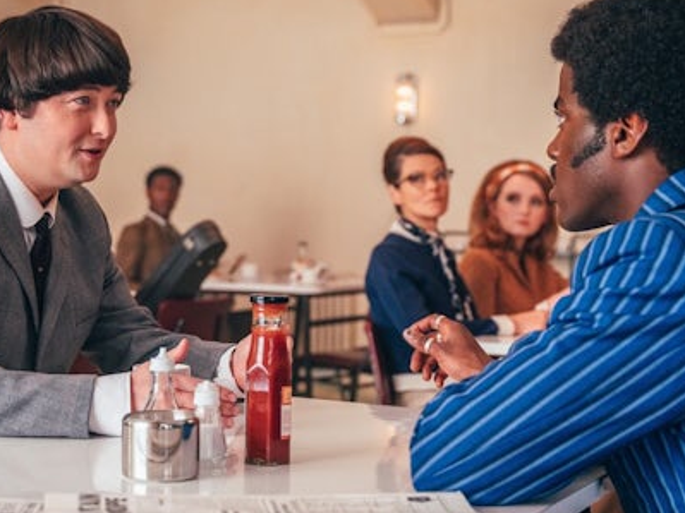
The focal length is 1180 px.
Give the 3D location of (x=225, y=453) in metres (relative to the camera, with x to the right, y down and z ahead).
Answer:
(-0.14, 0.23, 1.40)

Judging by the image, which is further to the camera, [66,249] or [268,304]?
[66,249]

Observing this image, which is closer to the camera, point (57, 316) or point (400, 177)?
point (57, 316)

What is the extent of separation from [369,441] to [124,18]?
8127 mm

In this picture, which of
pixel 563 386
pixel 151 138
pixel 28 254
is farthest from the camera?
pixel 151 138

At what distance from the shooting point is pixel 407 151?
3.88m

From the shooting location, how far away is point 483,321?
3453 mm

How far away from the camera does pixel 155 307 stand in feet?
15.6

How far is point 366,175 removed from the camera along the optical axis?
8290 mm

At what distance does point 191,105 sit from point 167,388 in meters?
7.76

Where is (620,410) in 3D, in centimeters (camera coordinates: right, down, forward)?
(28, 15, 118)

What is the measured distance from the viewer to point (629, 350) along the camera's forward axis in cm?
117

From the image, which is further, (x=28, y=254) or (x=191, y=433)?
(x=28, y=254)

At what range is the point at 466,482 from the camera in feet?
4.07

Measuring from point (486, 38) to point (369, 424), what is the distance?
21.3 ft

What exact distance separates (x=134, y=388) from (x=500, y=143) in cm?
654

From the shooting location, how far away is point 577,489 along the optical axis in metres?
1.34

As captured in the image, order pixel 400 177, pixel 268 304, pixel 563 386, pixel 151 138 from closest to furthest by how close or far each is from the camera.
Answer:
pixel 563 386
pixel 268 304
pixel 400 177
pixel 151 138

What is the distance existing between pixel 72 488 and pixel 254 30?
769 centimetres

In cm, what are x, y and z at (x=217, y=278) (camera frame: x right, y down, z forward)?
(-73, 13, 692)

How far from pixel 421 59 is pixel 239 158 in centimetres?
161

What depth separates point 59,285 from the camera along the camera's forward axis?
6.11ft

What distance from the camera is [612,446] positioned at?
3.93ft
